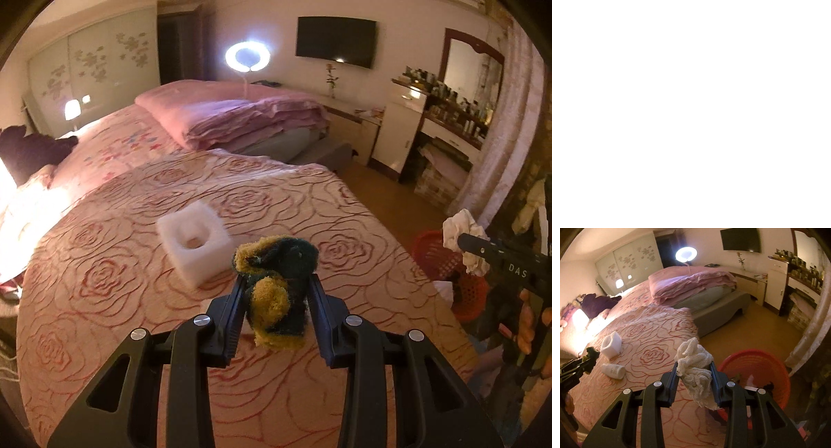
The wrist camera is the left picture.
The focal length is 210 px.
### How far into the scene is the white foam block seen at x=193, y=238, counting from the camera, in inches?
Roughly 8.2in

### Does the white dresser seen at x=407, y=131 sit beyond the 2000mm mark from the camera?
No

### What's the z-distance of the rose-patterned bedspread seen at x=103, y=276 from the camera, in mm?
Roughly 198mm

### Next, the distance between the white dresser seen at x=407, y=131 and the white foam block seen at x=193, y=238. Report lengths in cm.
Roughly 163.1cm

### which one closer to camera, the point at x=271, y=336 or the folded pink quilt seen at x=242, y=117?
The point at x=271, y=336

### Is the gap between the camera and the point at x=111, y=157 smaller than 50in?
Yes

